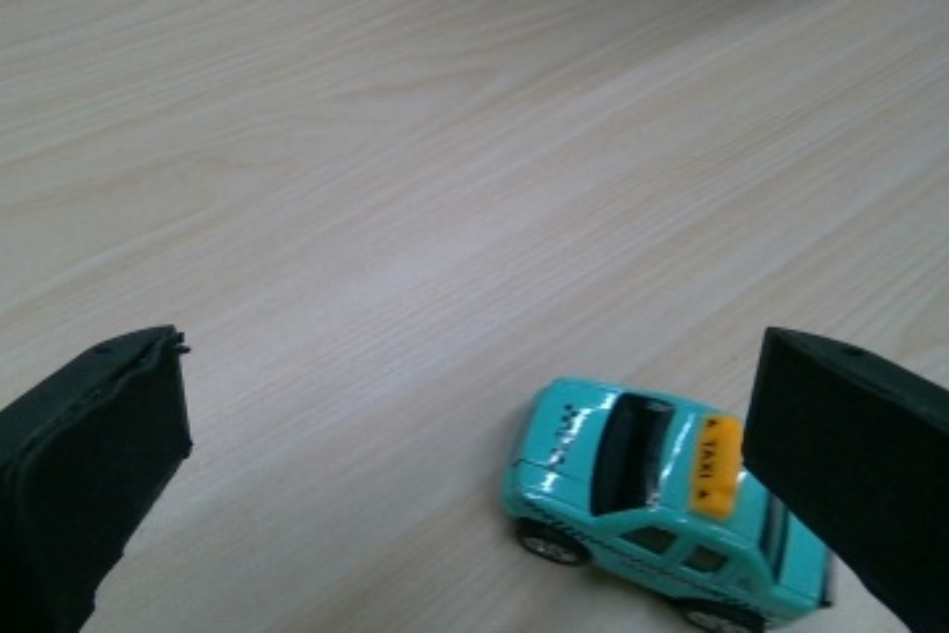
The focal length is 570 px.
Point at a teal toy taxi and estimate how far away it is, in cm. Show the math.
Location: (662, 510)
Edge pixels: (642, 587), (720, 411)
Span in pixels = √((720 − 642)² + (587 − 411)²) = 193 px
True span ≈ 4.2 cm
Distance from the camera = focal length × true span / span in pixels = 570 × 4.2 / 193 = 12.4 cm
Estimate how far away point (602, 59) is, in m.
0.24
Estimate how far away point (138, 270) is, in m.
0.18
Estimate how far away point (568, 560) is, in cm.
13.0
